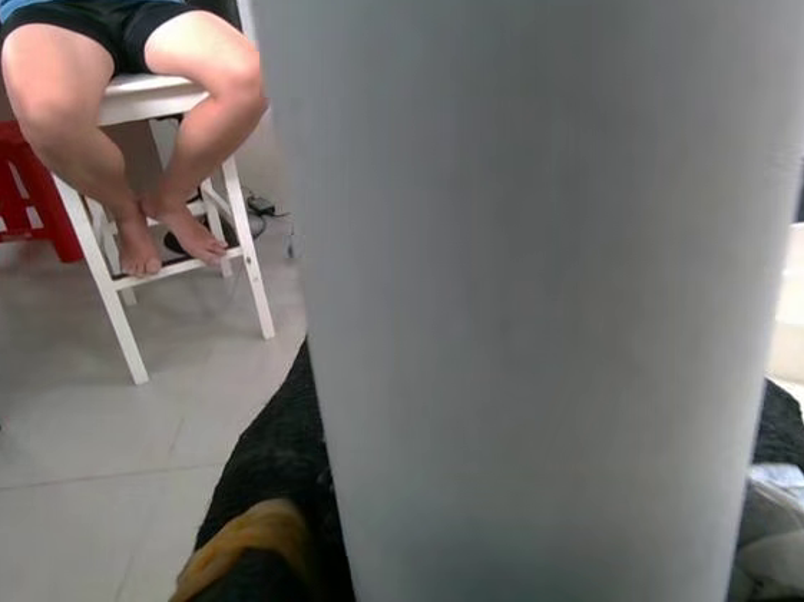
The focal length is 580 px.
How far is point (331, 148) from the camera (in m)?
0.048
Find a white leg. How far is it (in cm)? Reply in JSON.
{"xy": [72, 199], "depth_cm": 112.4}
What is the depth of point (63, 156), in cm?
101.9
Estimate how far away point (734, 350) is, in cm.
5.1
